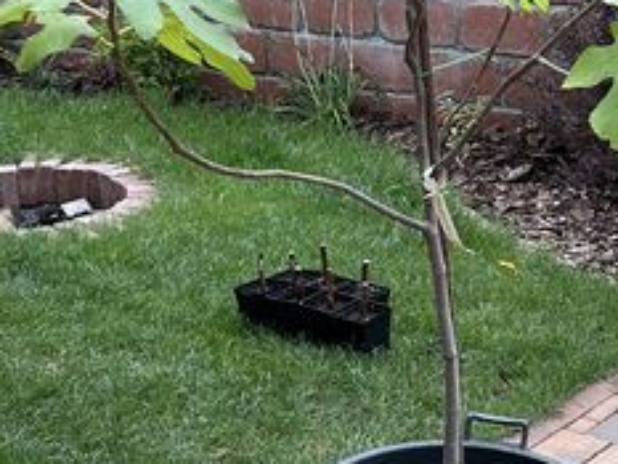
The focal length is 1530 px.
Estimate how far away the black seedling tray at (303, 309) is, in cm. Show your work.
Edge pixels: (233, 291), (391, 320)
Real span ≈ 36.3 cm
Span in the image = √((391 - 233)² + (320 - 291)²) = 161 px
Distance = focal length × real span / span in the image = 1530 × 36.3 / 161 = 345.0 cm
